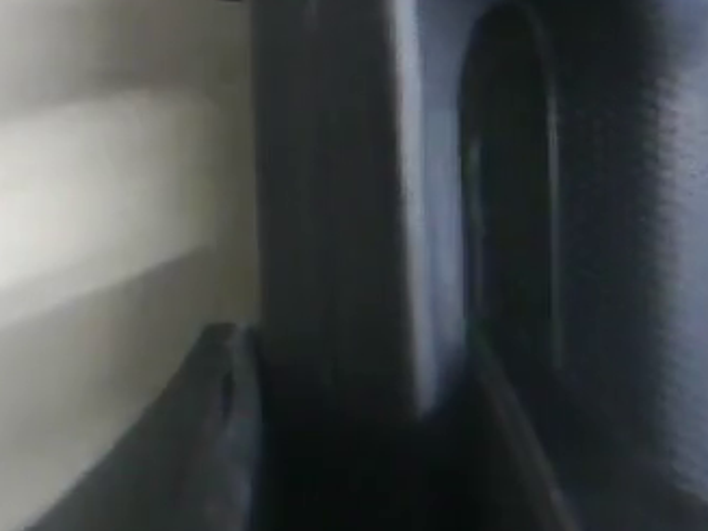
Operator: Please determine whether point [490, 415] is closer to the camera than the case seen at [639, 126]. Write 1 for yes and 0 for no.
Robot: 1
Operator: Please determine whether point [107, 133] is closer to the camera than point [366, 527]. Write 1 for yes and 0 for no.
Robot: 0
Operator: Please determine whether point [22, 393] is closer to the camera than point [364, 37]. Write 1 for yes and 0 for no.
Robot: 0
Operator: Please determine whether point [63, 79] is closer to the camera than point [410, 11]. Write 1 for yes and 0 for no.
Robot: 0
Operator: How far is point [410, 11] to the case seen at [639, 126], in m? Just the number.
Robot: 0.047
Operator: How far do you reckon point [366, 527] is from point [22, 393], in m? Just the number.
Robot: 0.098
